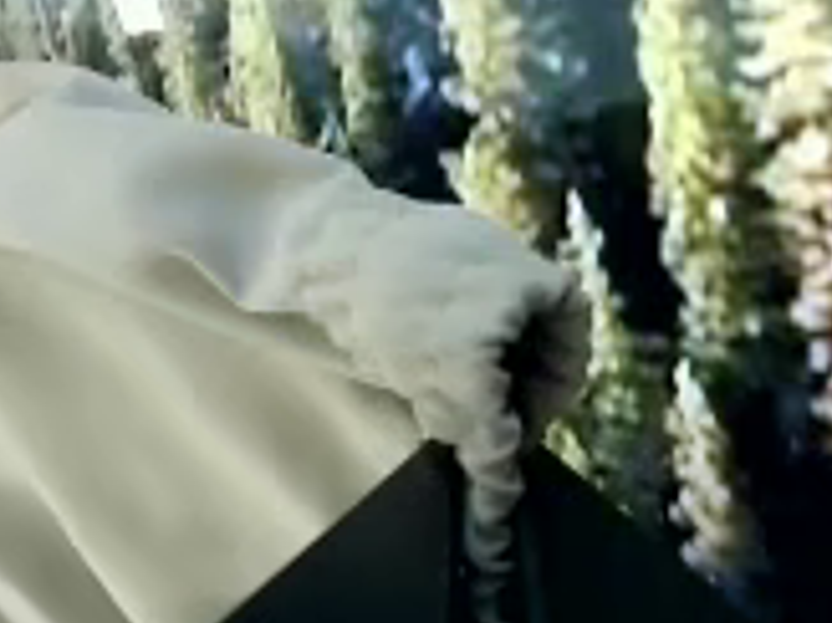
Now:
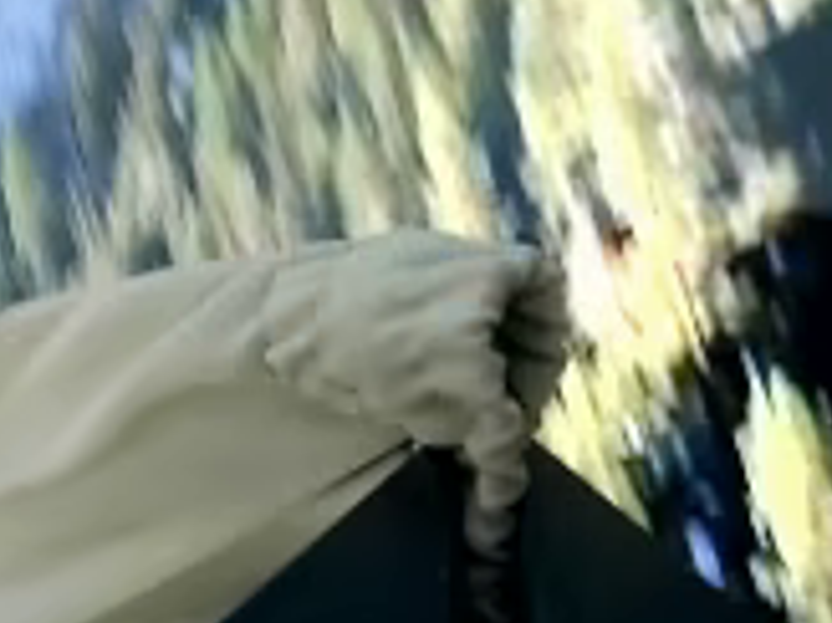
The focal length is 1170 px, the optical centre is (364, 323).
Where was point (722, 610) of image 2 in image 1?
on the gripper
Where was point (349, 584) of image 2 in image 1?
on the gripper
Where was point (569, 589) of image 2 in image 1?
on the gripper
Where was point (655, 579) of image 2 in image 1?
on the gripper
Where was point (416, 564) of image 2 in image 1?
on the gripper
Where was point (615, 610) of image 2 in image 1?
on the gripper
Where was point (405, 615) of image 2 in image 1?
on the gripper
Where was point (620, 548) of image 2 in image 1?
on the gripper
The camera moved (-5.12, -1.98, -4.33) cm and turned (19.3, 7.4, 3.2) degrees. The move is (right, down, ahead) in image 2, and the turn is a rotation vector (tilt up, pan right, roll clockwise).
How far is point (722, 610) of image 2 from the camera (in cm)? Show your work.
Match in image 1: it moves with the camera, so can't triangulate
Estimated depth ≈ 10.8 cm
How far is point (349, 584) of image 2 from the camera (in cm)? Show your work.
Match in image 1: it moves with the camera, so can't triangulate
Estimated depth ≈ 11.5 cm
